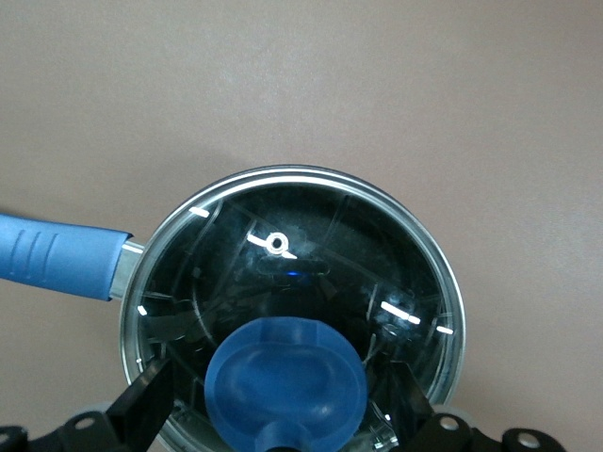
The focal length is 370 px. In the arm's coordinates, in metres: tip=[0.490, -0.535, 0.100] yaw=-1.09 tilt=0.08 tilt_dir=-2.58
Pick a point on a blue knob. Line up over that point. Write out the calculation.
Blue knob: pixel (285, 386)
Going straight down, the gripper lands at: (281, 368)
Gap right in the picture: about 0.003 m
Gap up in the picture: about 0.011 m (measured in the arm's xy plane; from this camera angle, the point appears below the landing spot)
Picture right, in the arm's axes = (cos(yaw), sin(yaw)) = (cos(-1.09), sin(-1.09)) = (0.462, -0.887)
Picture up, in the arm's axes = (-sin(yaw), cos(yaw)) = (0.887, 0.462)
Move = gap right * picture right + gap up * picture up = 0.003 * (0.462, -0.887) + 0.011 * (0.887, 0.462) = (0.011, 0.002) m
Goal = tip + move = (0.490, -0.535) + (0.011, 0.002) = (0.501, -0.533) m
Distance to move = sqrt(0.011^2 + 0.002^2) = 0.011 m
Lined up already (within 0.02 m)? 0.011 < 0.02, so yes
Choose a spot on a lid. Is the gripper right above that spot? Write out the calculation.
Lid: pixel (293, 283)
Going straight down, the gripper lands at: (281, 368)
Gap right in the picture: about 0.006 m
Gap up in the picture: about 0.035 m
Picture right, in the arm's axes = (cos(yaw), sin(yaw)) = (cos(-1.09), sin(-1.09)) = (0.462, -0.887)
Picture up, in the arm's axes = (-sin(yaw), cos(yaw)) = (0.887, 0.462)
Move = gap right * picture right + gap up * picture up = 0.006 * (0.462, -0.887) + 0.035 * (0.887, 0.462) = (0.034, 0.011) m
Goal = tip + move = (0.490, -0.535) + (0.034, 0.011) = (0.524, -0.524) m
Distance to move = sqrt(0.034^2 + 0.011^2) = 0.036 m
Lined up (within 0.02 m)? 0.036 >= 0.02, so no
